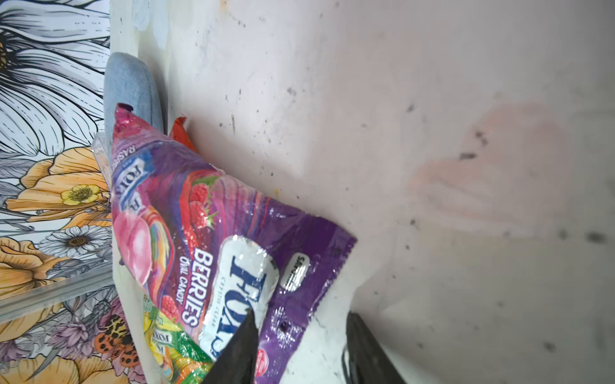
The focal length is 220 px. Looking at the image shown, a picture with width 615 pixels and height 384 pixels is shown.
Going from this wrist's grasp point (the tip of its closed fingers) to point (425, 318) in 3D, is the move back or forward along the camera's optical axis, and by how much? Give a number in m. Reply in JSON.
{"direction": "back", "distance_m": 0.017}

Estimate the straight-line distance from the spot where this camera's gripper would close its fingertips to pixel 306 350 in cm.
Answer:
4.1

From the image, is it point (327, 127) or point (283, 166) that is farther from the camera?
point (283, 166)

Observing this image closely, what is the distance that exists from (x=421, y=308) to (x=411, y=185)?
4.2 cm

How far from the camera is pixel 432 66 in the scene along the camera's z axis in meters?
0.064

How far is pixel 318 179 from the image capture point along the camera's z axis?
0.321 feet

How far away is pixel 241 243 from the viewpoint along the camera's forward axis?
101 millimetres

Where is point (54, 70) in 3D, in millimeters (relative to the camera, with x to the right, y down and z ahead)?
(-327, -167, 287)

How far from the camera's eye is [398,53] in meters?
0.069

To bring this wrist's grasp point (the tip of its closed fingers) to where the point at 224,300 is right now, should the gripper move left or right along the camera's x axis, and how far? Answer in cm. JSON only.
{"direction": "left", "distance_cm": 4.1}

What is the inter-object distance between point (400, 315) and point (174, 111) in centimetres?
20.8

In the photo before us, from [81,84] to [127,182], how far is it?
329 millimetres

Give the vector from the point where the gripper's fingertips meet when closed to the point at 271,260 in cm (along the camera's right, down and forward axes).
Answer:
(-1.3, -2.6, 0.5)

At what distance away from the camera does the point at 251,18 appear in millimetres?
107

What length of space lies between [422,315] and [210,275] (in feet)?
0.327

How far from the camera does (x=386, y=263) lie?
8.4cm

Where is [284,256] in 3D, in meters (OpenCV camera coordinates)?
(-0.008, 0.023, 0.101)

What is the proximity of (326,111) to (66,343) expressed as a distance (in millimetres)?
872

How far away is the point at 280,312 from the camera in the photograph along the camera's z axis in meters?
0.114

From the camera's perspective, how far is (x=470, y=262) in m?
0.066

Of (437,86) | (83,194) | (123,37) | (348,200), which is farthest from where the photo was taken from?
(83,194)

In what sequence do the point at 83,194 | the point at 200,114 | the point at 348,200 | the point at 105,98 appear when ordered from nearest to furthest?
the point at 348,200 → the point at 200,114 → the point at 105,98 → the point at 83,194

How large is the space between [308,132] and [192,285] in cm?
10.1

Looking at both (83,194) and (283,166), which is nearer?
(283,166)

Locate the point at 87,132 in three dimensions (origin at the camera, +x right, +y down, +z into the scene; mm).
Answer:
(-360, -113, 364)

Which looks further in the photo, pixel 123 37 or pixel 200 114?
pixel 123 37

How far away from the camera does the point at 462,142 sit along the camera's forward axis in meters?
0.062
